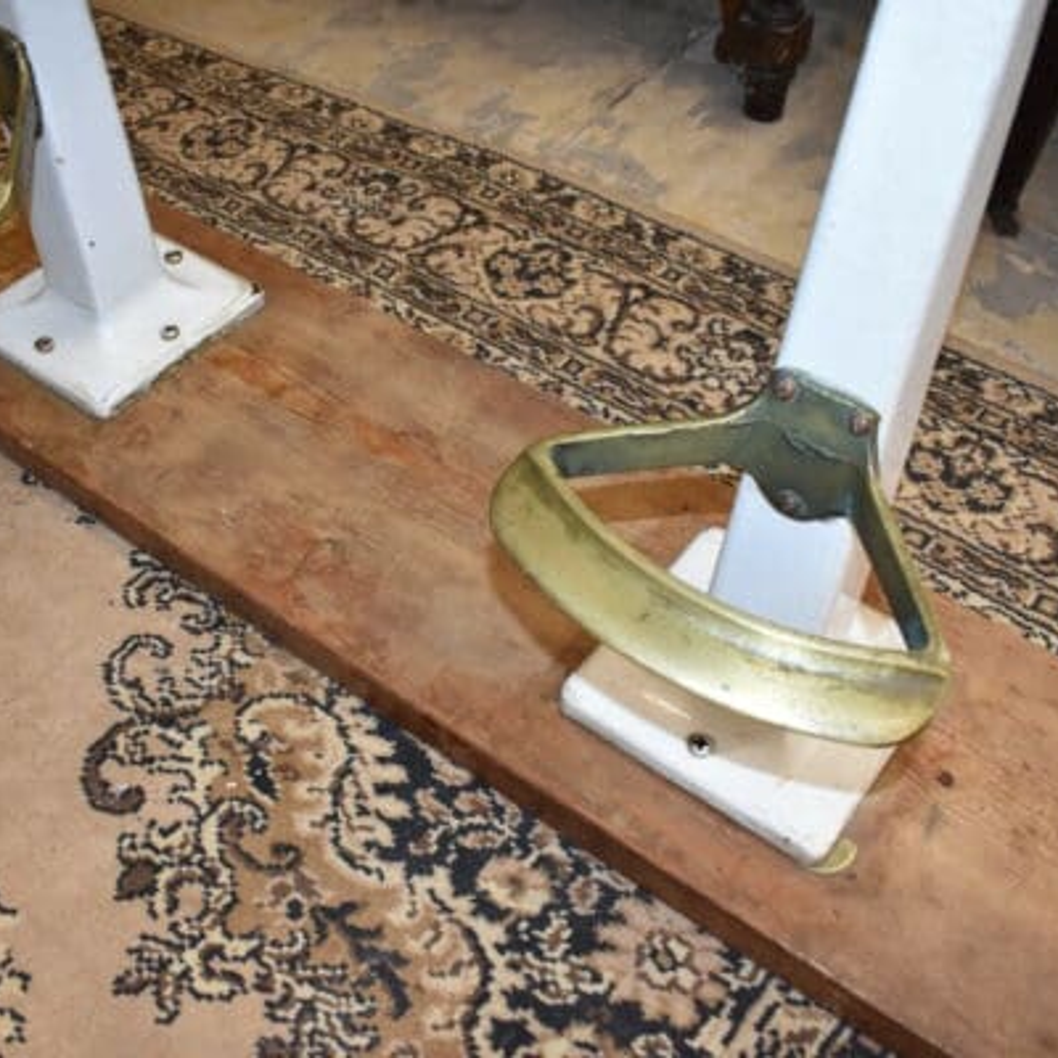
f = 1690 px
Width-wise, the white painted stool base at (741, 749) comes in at 162 mm.
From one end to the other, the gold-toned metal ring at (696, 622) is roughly 204 mm.
